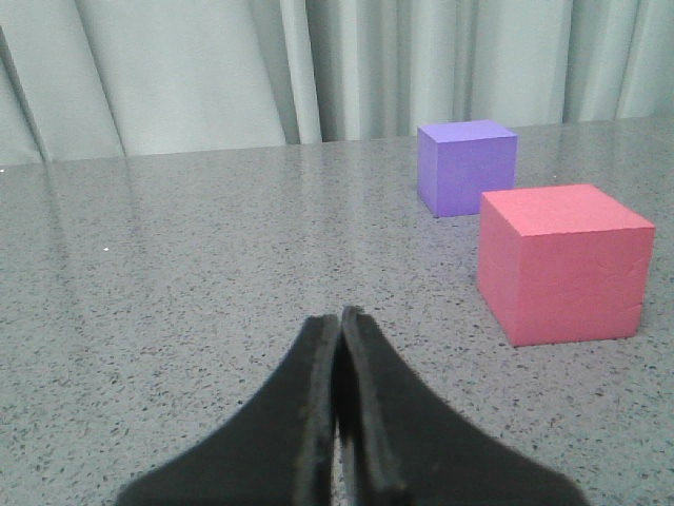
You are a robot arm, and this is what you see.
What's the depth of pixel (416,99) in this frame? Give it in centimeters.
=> 64.2 cm.
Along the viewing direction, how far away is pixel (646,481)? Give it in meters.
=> 0.178 m.
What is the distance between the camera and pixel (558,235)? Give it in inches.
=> 9.0 in.
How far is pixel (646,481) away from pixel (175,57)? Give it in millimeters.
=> 578 mm.
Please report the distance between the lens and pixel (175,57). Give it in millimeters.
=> 590 mm.
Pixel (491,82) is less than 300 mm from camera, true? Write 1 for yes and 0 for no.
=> 0
